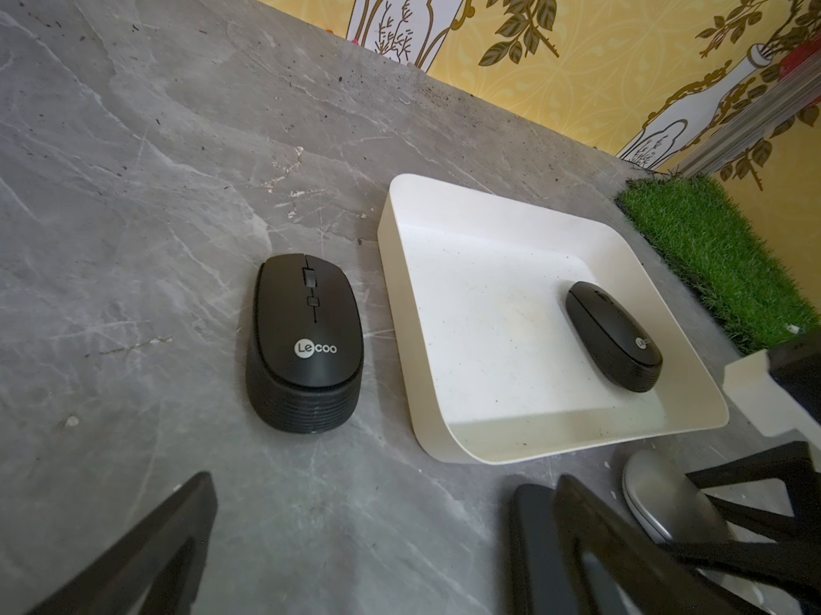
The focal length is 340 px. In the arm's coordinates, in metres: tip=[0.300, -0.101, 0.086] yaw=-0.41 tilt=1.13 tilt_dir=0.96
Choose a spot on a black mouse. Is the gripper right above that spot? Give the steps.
Black mouse: at (623, 351)
Where the gripper would land: (307, 520)
Gap right in the image ≈ 0.237 m
Gap up in the image ≈ 0.113 m
Image right, in the arm's axes = (cos(yaw), sin(yaw)) = (cos(-0.41), sin(-0.41)) = (0.917, -0.399)
Image up, in the arm's axes = (-sin(yaw), cos(yaw)) = (0.399, 0.917)
Move = gap right × image right + gap up × image up = 0.237 × (0.917, -0.399) + 0.113 × (0.399, 0.917) = (0.262, 0.009) m
Goal = tip + move = (0.300, -0.101) + (0.262, 0.009) = (0.562, -0.092) m
Distance to move = √(0.262² + 0.009²) = 0.262 m
Lined up (within 0.02 m)? 0.262 ≥ 0.02, so no
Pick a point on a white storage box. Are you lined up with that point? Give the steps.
White storage box: at (510, 395)
Where the gripper would land: (307, 520)
Gap right in the image ≈ 0.137 m
Gap up in the image ≈ 0.075 m
Image right, in the arm's axes = (cos(yaw), sin(yaw)) = (cos(-0.41), sin(-0.41)) = (0.917, -0.399)
Image up, in the arm's axes = (-sin(yaw), cos(yaw)) = (0.399, 0.917)
Move = gap right × image right + gap up × image up = 0.137 × (0.917, -0.399) + 0.075 × (0.399, 0.917) = (0.156, 0.014) m
Goal = tip + move = (0.300, -0.101) + (0.156, 0.014) = (0.456, -0.087) m
Distance to move = √(0.156² + 0.014²) = 0.157 m
Lined up (within 0.02 m)? 0.157 ≥ 0.02, so no
